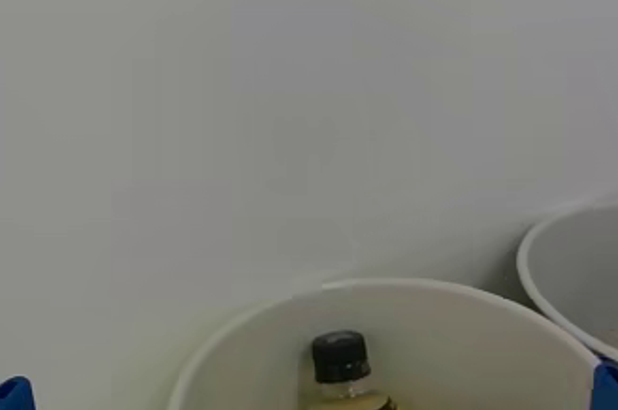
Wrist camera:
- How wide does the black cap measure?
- Approximately 3.0 centimetres.
